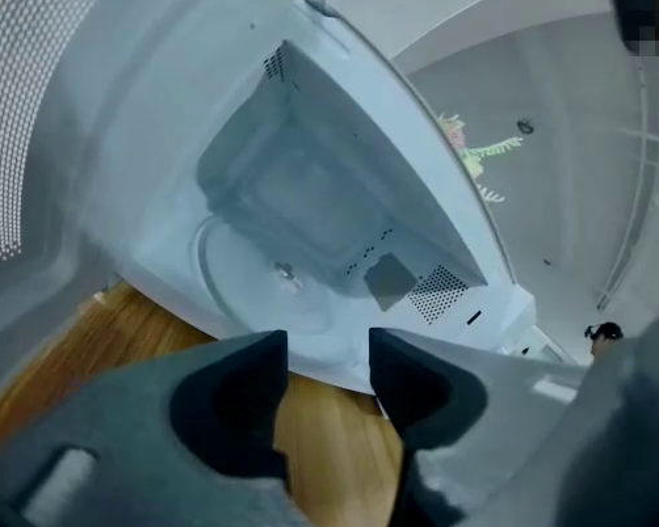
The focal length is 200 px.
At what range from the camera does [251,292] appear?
195 millimetres

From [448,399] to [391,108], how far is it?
0.14 metres

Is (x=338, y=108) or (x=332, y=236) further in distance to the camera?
(x=332, y=236)

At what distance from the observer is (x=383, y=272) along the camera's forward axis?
336 millimetres

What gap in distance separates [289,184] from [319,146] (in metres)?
0.09

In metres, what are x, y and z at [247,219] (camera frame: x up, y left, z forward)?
(0.069, 0.134, 0.301)

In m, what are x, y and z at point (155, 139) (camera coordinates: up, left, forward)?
(0.057, 0.085, 0.065)

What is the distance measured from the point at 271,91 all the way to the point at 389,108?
0.10 m

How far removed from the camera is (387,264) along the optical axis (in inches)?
13.33

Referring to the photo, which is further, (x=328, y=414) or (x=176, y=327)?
(x=328, y=414)

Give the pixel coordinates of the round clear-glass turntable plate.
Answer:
(246,299)

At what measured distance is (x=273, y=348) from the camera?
0.286ft

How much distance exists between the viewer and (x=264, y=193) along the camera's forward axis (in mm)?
345

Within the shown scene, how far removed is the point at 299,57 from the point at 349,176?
27.8 centimetres

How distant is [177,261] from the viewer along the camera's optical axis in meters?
0.14

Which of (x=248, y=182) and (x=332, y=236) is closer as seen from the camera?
(x=248, y=182)

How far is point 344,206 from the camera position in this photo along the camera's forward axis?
0.38 meters

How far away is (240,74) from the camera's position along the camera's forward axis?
0.07 m
